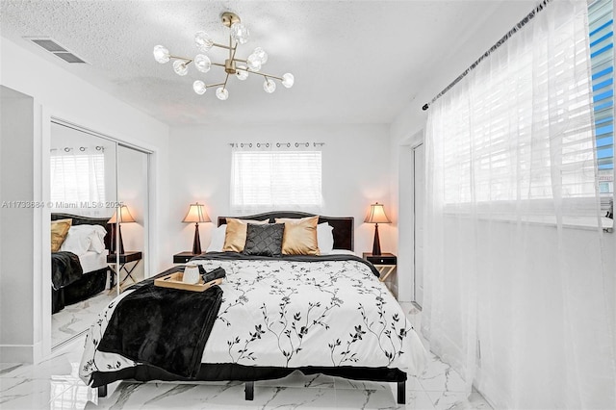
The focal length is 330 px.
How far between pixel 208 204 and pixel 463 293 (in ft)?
12.2

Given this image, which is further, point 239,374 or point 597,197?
point 239,374

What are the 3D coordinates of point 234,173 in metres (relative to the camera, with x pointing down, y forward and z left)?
(-0.45, 4.86, 1.07)

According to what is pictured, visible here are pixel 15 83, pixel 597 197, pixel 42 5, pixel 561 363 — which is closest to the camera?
pixel 597 197

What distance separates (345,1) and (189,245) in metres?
4.00

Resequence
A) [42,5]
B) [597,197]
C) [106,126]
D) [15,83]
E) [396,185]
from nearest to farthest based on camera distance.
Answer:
1. [597,197]
2. [42,5]
3. [15,83]
4. [106,126]
5. [396,185]

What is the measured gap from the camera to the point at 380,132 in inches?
189

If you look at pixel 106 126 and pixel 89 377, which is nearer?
pixel 89 377

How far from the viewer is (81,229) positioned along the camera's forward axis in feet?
10.5

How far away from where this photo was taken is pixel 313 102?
3.80m

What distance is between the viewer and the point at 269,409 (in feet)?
6.75

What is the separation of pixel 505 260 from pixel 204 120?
399cm

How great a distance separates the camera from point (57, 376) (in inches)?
97.0

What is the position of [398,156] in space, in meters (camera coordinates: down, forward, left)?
(-0.62, 4.24, -1.15)

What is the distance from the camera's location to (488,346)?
2041 millimetres

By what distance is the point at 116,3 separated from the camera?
198 centimetres

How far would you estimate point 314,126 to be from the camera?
4.83m

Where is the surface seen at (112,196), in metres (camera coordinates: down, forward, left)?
(-0.09, 3.66, 2.15)

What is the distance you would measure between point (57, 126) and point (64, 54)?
0.63 metres

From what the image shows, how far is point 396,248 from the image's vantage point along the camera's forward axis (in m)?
4.50

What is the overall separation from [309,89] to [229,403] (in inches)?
110

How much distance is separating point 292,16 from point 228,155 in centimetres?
303

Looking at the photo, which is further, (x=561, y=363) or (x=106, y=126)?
(x=106, y=126)
